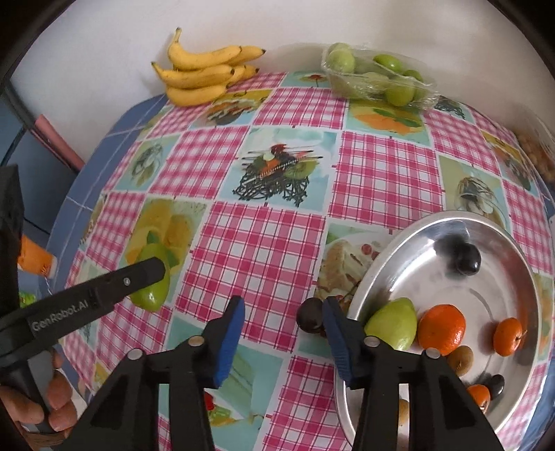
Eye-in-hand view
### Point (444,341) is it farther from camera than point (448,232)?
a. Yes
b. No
b.

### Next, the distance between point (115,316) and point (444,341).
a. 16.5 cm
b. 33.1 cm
b.

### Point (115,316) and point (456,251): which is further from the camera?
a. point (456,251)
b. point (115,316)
b.

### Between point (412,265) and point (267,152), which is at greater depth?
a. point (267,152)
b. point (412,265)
a.

